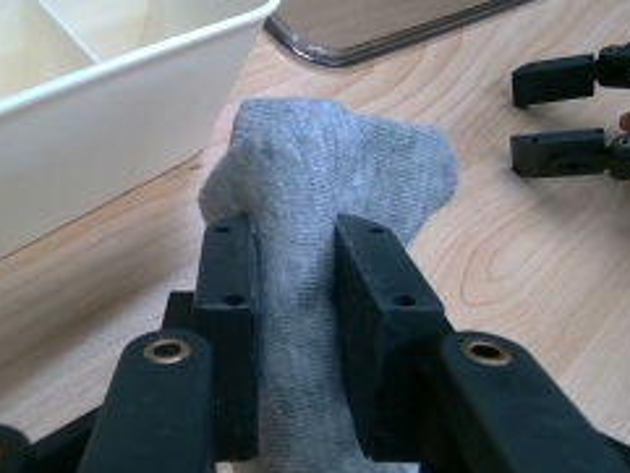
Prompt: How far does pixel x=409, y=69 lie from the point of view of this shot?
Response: 12.6 inches

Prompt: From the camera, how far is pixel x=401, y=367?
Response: 3.0 inches

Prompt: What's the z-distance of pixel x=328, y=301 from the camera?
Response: 3.8 inches

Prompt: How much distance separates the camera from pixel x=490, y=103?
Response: 13.1 inches

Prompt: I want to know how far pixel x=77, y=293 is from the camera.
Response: 7.0 inches

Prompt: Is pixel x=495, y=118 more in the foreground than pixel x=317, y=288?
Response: no

